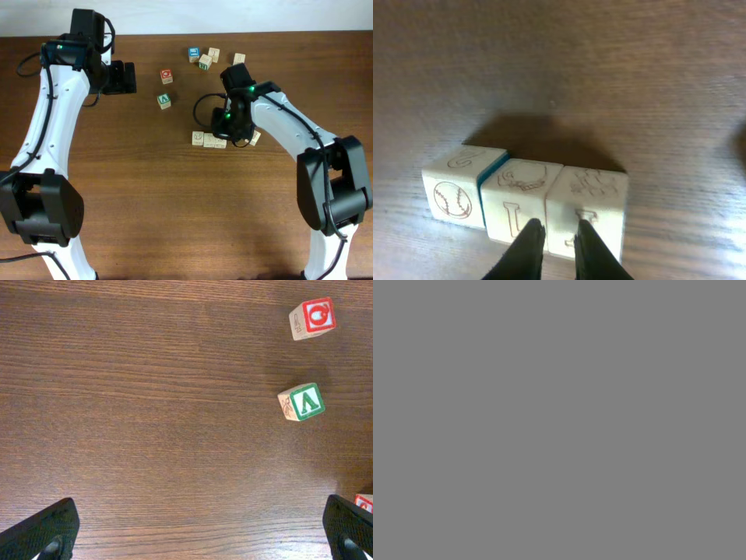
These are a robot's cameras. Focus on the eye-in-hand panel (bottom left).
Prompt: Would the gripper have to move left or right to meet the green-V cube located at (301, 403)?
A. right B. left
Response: A. right

